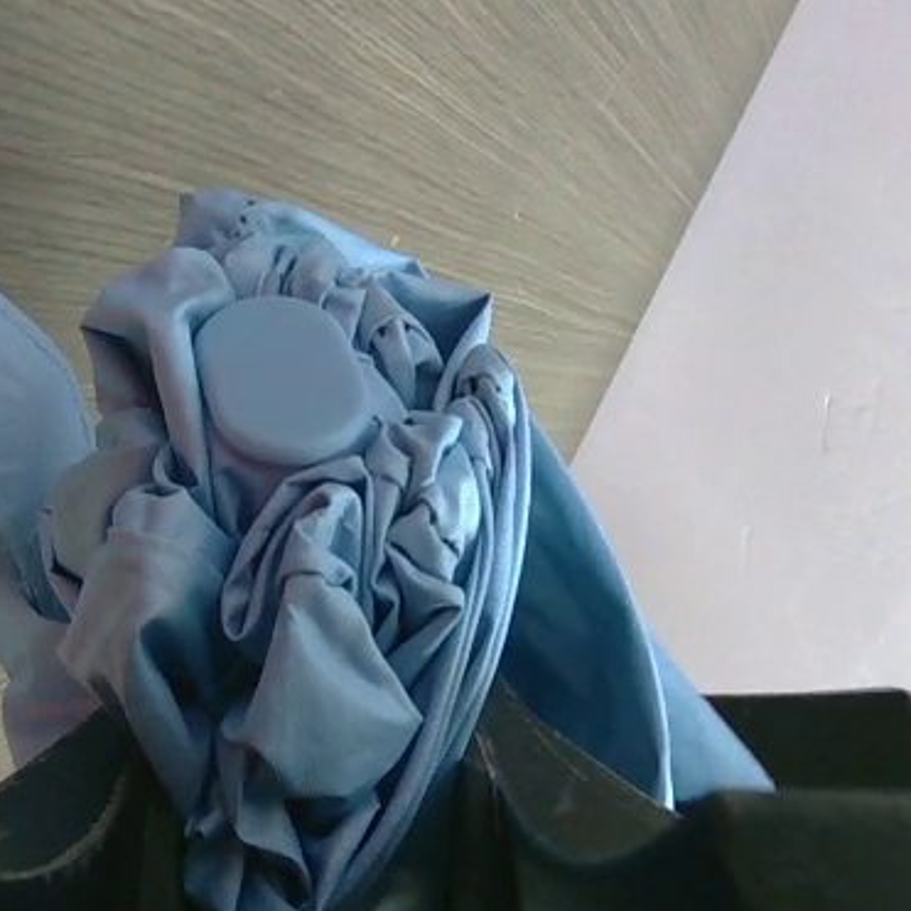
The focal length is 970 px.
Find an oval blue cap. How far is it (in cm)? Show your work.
Position in the image: (283, 389)
Edge pixels: (206, 406), (355, 356)
Apparent size = √((355 − 206)² + (406 − 356)²) = 157 px
Real size ≈ 1.8 cm
Distance from the camera = focal length × real size / apparent size = 970 × 1.8 / 157 = 11.1 cm
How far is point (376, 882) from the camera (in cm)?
10.7
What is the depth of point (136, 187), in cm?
22.4
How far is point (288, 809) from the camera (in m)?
0.10
